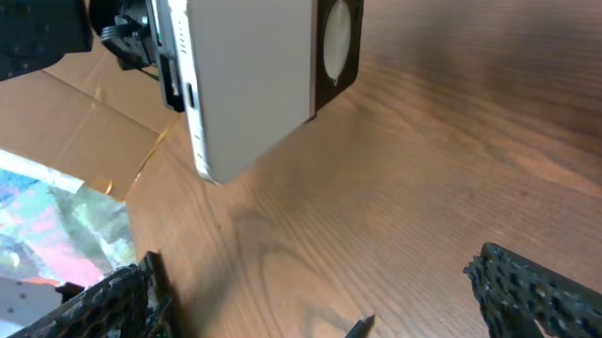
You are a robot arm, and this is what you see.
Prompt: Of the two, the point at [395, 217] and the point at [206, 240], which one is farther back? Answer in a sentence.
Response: Between the point at [395, 217] and the point at [206, 240], the greater distance from the camera belongs to the point at [206, 240].

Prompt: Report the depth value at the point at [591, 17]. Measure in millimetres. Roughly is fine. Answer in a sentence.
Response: The range from the camera to the point at [591, 17] is 274 mm.

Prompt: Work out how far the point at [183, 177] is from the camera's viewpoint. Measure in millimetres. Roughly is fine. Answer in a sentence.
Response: The range from the camera to the point at [183, 177] is 679 mm.

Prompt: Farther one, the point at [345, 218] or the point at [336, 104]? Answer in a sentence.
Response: Between the point at [345, 218] and the point at [336, 104], the one lying at greater depth is the point at [336, 104].

